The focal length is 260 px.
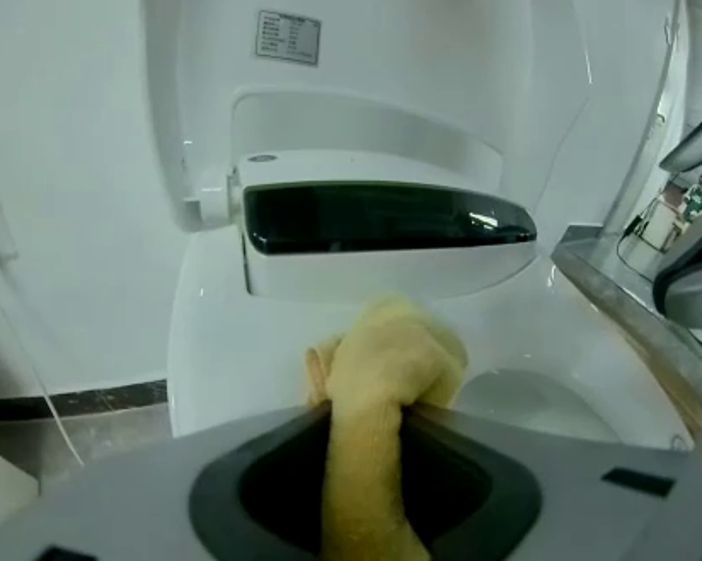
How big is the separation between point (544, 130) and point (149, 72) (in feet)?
1.301

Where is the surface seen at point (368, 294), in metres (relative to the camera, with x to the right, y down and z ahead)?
(0.011, 0.008, 0.155)

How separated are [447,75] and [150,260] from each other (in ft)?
1.382

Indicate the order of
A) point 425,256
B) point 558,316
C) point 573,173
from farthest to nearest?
1. point 573,173
2. point 558,316
3. point 425,256

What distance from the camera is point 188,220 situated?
0.469ft

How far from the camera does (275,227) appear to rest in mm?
131

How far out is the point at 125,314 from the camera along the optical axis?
1.078 ft

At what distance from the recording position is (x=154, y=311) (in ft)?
1.144

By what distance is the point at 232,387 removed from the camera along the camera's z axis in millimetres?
101

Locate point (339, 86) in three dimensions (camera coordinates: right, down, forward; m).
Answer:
(-0.009, -0.153, 0.173)

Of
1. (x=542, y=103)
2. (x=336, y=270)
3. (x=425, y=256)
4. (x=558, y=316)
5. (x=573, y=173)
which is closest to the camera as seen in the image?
(x=336, y=270)

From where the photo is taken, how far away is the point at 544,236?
2.854ft

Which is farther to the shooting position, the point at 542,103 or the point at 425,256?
the point at 542,103

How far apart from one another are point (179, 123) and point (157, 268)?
255 mm

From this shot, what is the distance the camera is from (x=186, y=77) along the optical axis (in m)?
0.122

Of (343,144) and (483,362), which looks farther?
(343,144)

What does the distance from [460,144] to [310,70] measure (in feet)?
0.603

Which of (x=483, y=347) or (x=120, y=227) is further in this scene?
(x=120, y=227)

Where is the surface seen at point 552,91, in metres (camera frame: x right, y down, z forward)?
(0.254, -0.238, 0.227)

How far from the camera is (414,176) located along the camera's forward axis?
194 mm

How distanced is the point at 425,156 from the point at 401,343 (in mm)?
230

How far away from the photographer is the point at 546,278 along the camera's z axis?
0.243 meters

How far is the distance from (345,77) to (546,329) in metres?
0.280
